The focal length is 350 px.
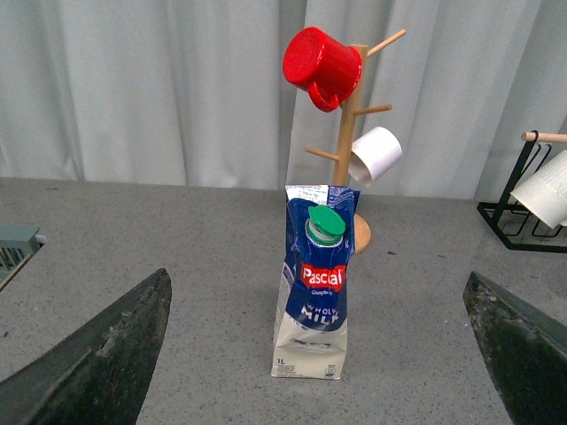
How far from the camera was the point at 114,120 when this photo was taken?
0.637 m

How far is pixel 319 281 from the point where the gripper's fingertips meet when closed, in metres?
0.179

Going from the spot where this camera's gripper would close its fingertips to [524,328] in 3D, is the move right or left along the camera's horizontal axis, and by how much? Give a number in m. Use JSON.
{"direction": "right", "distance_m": 0.044}

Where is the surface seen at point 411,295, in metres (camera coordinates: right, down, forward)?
(0.178, 0.107, 0.489)

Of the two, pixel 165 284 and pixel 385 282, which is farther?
pixel 385 282

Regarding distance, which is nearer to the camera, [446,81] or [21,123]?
[446,81]

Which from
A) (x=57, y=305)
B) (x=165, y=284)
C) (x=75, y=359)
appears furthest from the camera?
(x=57, y=305)

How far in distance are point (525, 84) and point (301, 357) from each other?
2.002 ft

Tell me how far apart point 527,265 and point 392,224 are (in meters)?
0.217

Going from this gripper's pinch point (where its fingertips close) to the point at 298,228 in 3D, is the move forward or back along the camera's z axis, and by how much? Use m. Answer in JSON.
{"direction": "forward", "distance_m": 0.181}

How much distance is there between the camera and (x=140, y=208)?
0.630 metres

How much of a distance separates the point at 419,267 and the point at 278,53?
0.407m

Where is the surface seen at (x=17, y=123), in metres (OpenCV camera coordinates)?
(-0.486, -0.173, 0.641)

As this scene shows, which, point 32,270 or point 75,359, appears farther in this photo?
point 32,270

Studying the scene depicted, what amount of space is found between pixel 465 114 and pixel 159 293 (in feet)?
2.210

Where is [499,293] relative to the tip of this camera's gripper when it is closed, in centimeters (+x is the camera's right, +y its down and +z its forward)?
(4.5, -0.3, -1.5)

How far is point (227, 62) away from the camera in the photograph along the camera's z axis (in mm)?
581

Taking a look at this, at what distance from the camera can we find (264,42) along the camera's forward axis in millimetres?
561

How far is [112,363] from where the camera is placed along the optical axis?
0.071m

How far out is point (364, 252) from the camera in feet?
1.844

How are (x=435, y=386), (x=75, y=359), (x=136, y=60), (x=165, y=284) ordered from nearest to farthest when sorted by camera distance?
(x=75, y=359)
(x=165, y=284)
(x=435, y=386)
(x=136, y=60)

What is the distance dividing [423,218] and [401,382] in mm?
356

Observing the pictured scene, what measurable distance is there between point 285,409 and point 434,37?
57.5 cm

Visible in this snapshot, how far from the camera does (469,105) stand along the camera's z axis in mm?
615

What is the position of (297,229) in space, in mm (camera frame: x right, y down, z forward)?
(11, 9, 283)

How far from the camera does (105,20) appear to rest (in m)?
0.548

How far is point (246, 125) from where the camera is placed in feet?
2.094
